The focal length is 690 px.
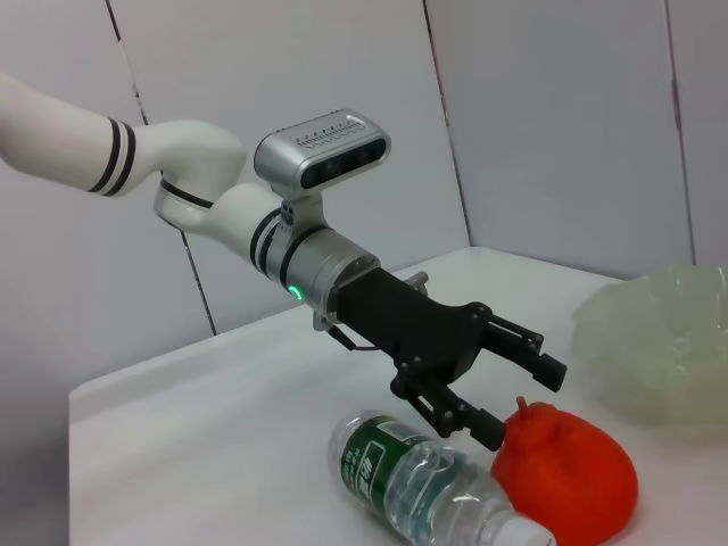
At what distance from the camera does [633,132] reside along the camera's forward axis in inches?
27.25

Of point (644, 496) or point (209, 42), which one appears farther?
point (209, 42)

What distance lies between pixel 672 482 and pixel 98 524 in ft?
1.372

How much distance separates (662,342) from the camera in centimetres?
58.6

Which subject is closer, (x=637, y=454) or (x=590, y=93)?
(x=637, y=454)

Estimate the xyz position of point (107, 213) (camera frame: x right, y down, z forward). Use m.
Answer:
(-0.329, -0.076, 0.865)

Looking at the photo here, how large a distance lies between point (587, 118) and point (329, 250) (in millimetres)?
399

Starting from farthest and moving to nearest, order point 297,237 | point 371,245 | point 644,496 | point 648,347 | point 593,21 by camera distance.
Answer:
1. point 371,245
2. point 593,21
3. point 648,347
4. point 297,237
5. point 644,496

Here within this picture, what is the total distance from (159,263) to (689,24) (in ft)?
2.159

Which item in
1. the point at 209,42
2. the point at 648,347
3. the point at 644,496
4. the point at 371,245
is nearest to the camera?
the point at 644,496

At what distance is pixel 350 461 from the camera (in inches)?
17.75

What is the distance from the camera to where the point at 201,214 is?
56.4cm

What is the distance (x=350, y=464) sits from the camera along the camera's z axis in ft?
1.478

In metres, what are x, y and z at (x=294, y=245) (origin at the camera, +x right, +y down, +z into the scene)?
(-0.056, -0.021, 0.494)

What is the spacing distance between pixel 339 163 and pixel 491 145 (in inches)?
20.05

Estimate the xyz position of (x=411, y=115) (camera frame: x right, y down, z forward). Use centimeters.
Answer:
(5.6, -22.7, 98.3)

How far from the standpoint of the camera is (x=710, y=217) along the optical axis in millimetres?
643

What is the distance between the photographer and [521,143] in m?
0.864

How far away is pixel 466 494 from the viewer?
0.378 metres

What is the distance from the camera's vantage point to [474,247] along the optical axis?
1044 millimetres

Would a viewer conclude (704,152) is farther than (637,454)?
Yes

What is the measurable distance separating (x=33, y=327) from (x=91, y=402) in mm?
139

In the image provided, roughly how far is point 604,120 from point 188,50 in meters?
0.503
